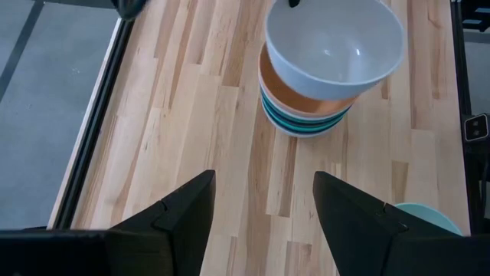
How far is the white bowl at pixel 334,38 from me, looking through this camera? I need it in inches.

12.6

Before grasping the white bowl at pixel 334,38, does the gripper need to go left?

No.

